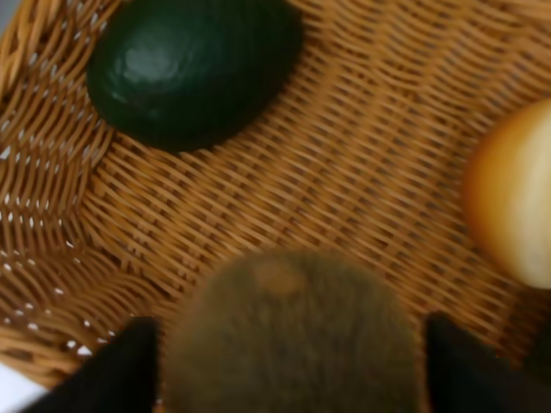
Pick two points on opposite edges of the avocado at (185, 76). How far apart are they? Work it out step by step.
Physical size ≈ 7.5 cm
Edges: (87, 76), (288, 76)
Apparent size = 288 - 87 = 201 px
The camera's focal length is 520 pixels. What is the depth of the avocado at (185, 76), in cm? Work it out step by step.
Distance from the camera = focal length · physical size / apparent size = 520 · 7.5 / 201 = 19.4 cm
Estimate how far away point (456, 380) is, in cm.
11.5
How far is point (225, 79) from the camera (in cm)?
18.2
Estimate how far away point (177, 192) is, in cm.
21.7
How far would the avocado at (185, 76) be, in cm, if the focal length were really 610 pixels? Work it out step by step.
Distance from the camera = focal length · physical size / apparent size = 610 · 7.5 / 201 = 22.8 cm
